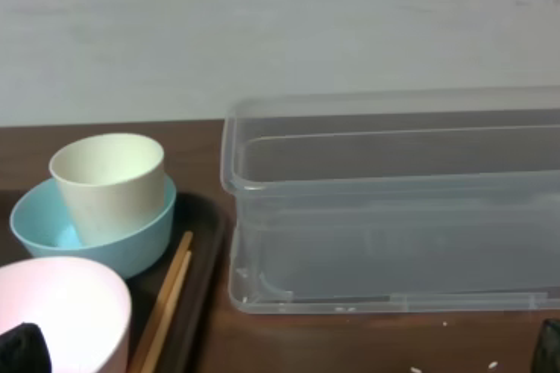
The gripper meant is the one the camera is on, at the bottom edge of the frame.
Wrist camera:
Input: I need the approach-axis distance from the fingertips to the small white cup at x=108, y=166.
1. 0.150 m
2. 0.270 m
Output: 2
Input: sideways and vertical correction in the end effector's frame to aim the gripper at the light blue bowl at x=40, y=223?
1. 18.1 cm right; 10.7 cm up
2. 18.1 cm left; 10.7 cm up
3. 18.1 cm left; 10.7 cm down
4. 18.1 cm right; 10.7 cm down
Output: 3
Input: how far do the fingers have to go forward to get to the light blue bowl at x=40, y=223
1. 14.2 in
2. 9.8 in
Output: 2
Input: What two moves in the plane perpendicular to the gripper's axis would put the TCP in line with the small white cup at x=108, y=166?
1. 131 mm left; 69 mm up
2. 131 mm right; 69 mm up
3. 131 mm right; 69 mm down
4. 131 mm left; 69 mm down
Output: 4
